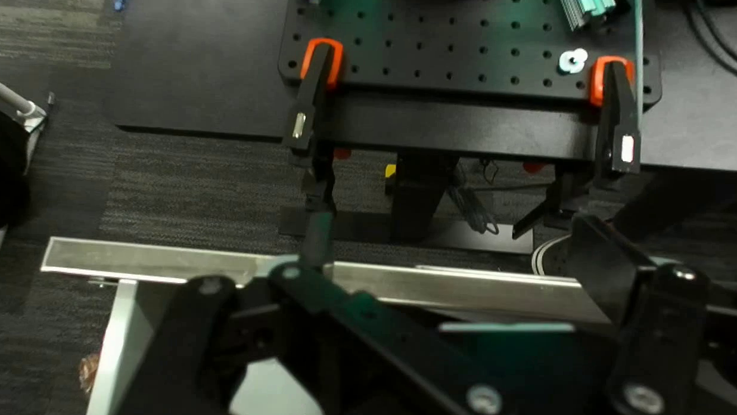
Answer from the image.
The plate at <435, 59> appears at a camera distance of 360 mm.
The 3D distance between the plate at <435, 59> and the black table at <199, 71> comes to 204 mm.
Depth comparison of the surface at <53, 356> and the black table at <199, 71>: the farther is the surface at <53, 356>.
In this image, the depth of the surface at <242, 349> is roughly 114 mm.
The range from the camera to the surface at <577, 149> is 351 mm.
